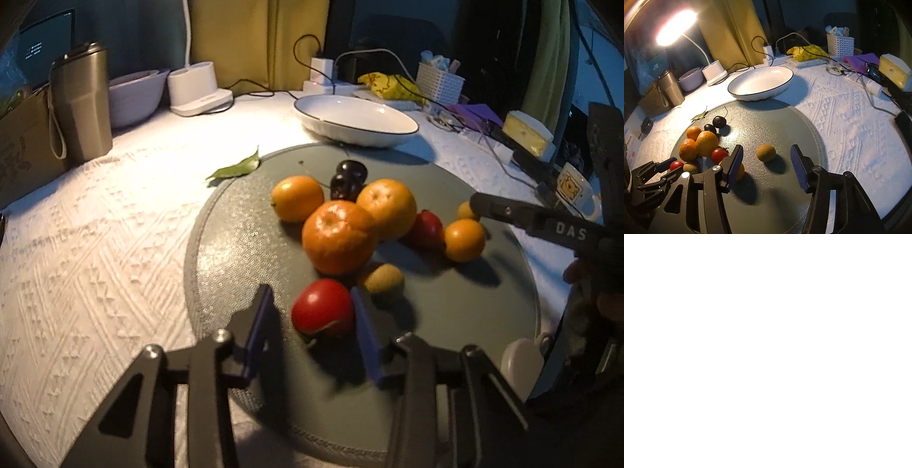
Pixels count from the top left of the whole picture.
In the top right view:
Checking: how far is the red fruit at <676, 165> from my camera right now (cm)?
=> 13.6cm.
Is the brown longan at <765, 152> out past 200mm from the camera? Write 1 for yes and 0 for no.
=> 0
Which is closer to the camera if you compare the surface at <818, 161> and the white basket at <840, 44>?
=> The surface at <818, 161>.
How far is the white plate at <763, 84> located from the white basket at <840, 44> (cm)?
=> 34.6cm.
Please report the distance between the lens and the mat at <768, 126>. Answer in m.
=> 0.193m.
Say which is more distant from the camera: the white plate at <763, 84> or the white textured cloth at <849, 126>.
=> The white plate.
